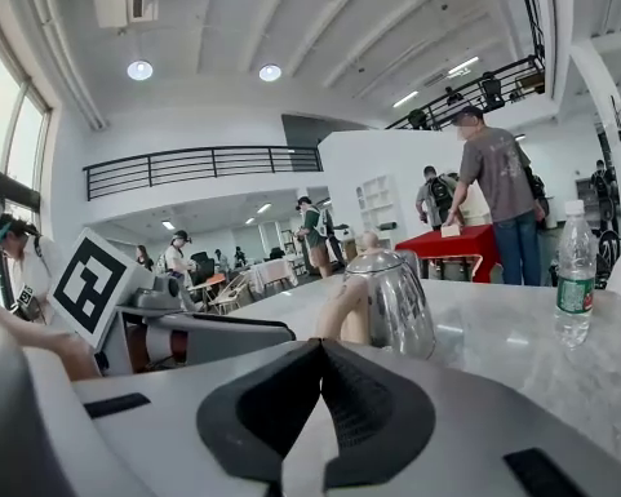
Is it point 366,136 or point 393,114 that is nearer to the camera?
point 366,136

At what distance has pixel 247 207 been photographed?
16.993 ft

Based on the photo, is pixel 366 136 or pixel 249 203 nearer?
pixel 366 136

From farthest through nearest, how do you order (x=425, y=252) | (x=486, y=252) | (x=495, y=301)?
(x=425, y=252) → (x=486, y=252) → (x=495, y=301)

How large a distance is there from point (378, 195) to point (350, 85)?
4.516 metres

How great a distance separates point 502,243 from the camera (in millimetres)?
1053

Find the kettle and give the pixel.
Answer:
(391, 297)

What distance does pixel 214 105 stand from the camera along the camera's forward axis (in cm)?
392.4

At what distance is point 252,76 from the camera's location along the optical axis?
4252mm

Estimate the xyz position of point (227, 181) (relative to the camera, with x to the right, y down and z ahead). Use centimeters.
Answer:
(-186.7, -149.7, 408.6)

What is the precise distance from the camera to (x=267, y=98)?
14.836 feet

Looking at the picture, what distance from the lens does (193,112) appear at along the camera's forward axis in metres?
3.702

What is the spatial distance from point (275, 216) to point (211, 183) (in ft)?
8.663

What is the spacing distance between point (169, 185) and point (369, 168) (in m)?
4.296

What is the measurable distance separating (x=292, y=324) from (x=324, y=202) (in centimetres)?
567.3

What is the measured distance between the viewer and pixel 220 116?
13.169 feet

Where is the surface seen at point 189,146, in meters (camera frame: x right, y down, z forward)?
(-2.765, -2.277, 3.725)

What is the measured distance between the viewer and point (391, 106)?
638.3cm
